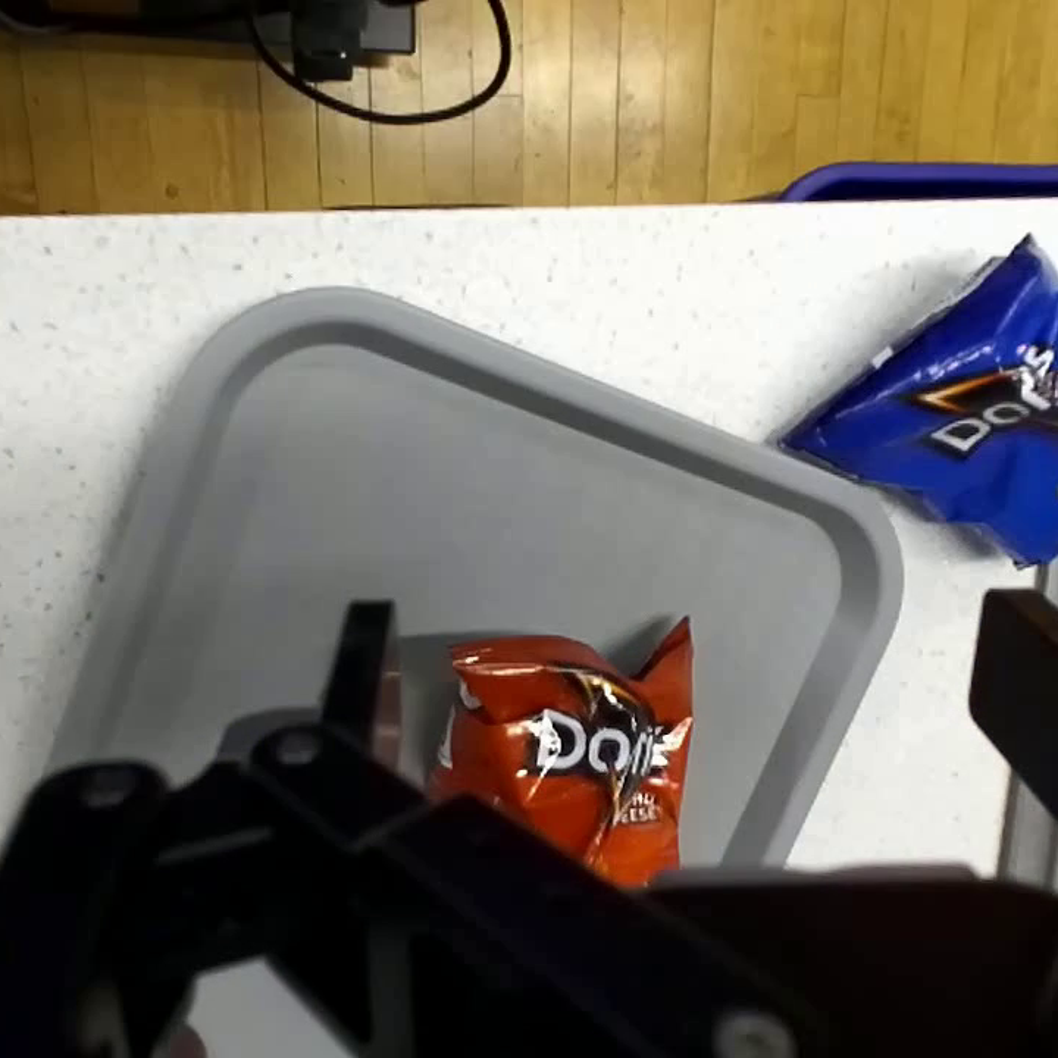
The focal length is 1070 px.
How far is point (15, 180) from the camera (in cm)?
111.5
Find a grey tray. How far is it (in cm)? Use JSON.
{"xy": [388, 460], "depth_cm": 38.7}
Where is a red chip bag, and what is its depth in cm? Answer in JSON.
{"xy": [565, 747], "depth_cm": 37.1}
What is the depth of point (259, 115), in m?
1.16
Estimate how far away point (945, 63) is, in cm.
135.2
